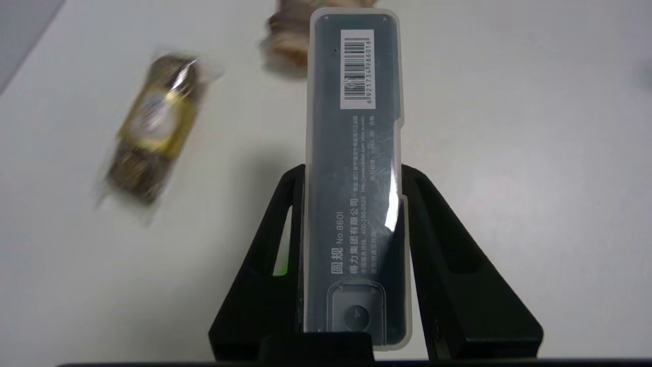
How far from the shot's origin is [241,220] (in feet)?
0.808

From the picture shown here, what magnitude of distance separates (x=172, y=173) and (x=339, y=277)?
0.211 metres

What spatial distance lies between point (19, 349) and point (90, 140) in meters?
0.163

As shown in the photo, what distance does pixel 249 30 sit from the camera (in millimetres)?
284

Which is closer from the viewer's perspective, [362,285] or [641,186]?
[362,285]

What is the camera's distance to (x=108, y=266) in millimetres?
246

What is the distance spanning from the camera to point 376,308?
0.091 meters

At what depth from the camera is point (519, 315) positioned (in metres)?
0.061

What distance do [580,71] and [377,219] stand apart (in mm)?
261

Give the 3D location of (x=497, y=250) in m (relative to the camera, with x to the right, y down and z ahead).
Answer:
(0.120, 0.045, 0.228)

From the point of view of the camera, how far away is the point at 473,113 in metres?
0.251

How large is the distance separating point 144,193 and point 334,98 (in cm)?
19.6

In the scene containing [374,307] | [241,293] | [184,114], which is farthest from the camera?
[184,114]

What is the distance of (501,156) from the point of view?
242mm

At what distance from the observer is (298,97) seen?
0.266m

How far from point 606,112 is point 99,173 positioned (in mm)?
398

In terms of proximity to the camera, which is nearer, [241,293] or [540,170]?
[241,293]

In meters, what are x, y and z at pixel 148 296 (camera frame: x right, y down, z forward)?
(-0.129, 0.081, 0.239)

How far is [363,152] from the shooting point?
0.099 meters

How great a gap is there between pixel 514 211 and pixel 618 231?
0.069 metres

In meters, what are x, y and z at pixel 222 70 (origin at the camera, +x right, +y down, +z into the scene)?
(-0.087, -0.097, 0.277)

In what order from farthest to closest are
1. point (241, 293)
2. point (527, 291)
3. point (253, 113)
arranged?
point (253, 113)
point (527, 291)
point (241, 293)
